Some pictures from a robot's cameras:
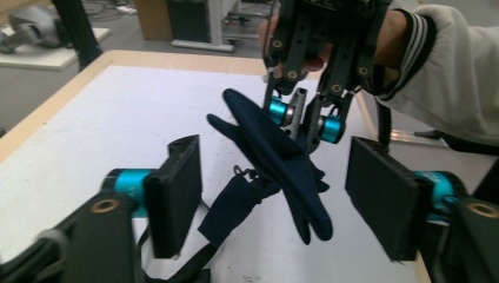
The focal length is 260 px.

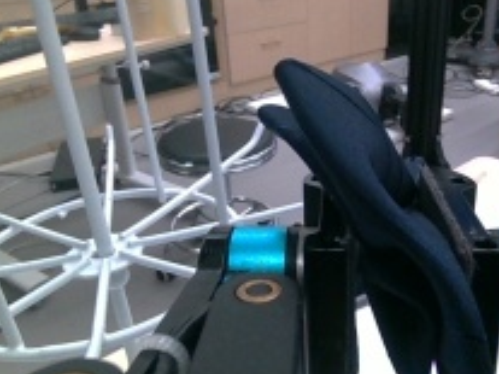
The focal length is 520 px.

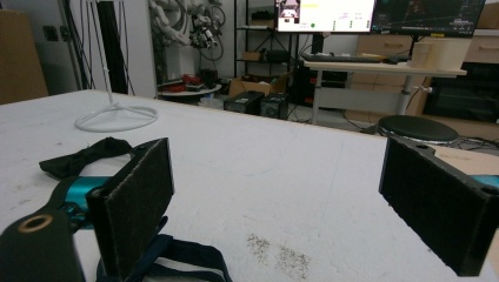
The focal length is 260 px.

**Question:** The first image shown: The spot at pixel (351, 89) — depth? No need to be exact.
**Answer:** Approx. 163 millimeters

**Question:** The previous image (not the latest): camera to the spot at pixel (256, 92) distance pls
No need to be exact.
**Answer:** Approx. 3015 millimeters

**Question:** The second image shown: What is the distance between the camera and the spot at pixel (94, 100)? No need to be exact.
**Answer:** Approx. 1893 millimeters

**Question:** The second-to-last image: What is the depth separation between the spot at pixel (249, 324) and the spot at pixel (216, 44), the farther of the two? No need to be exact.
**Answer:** Approx. 2692 millimeters

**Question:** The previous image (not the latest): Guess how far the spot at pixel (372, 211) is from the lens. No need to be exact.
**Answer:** Approx. 85 millimeters

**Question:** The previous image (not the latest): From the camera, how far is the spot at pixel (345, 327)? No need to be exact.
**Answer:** Approx. 89 millimeters

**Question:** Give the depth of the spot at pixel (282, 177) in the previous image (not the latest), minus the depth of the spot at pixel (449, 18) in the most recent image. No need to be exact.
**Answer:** 697 millimeters

